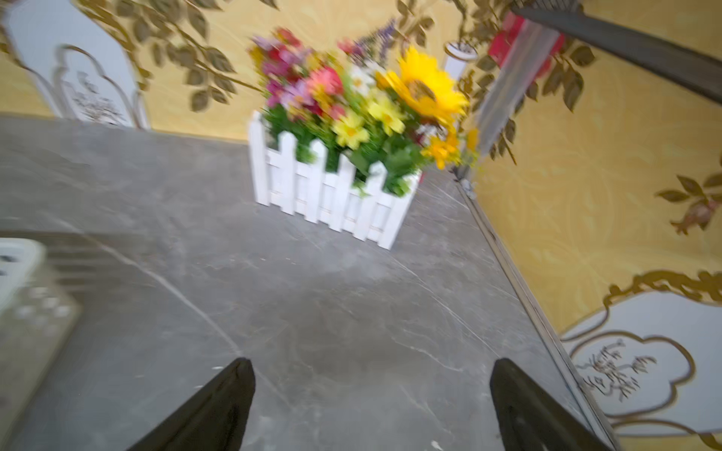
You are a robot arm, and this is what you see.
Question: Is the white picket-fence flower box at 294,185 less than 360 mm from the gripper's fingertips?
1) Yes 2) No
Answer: 1

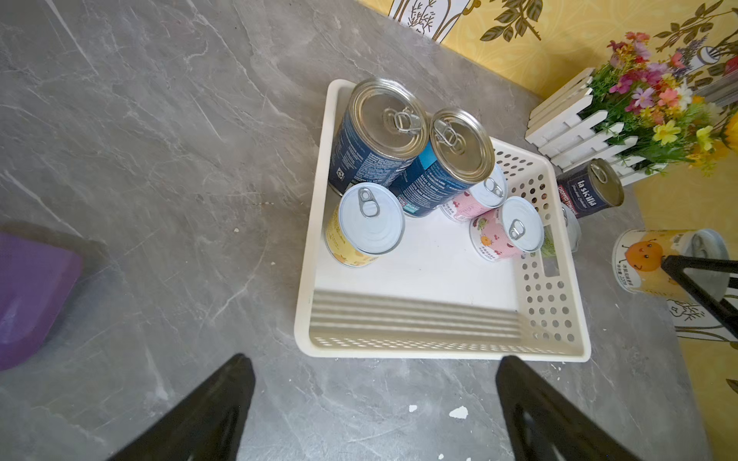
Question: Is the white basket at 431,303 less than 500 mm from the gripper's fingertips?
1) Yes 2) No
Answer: 1

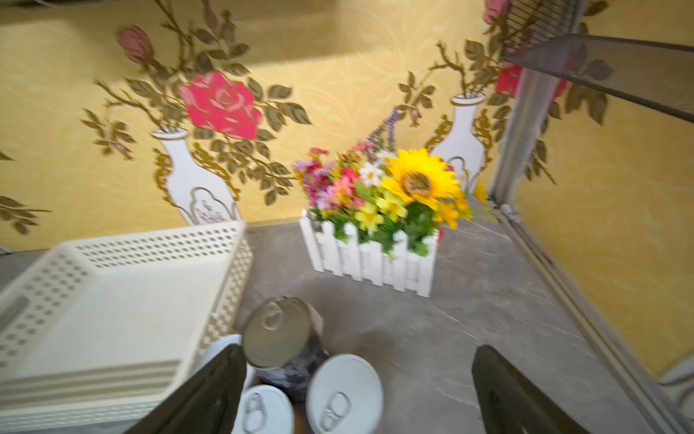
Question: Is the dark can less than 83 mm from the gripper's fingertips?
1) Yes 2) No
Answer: 2

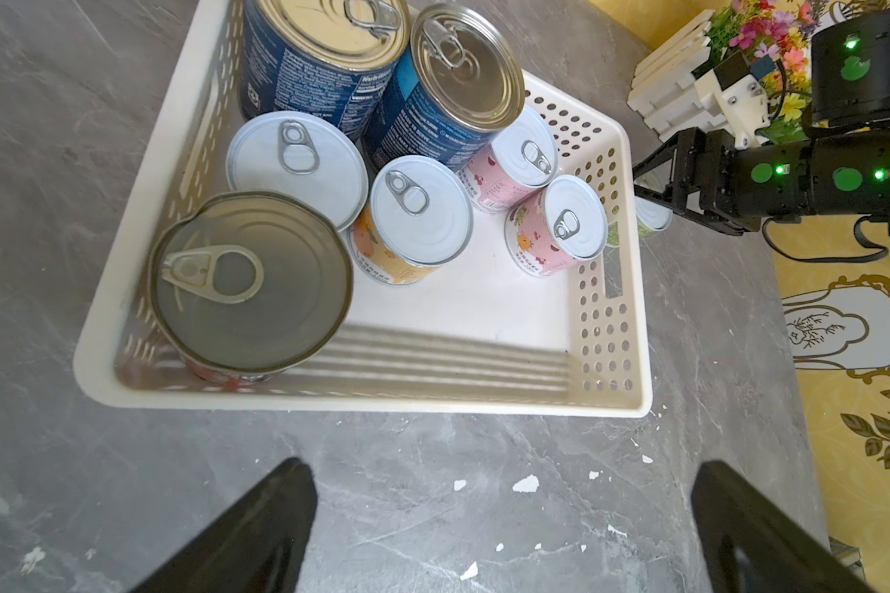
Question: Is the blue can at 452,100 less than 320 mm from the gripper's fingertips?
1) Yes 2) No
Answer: 1

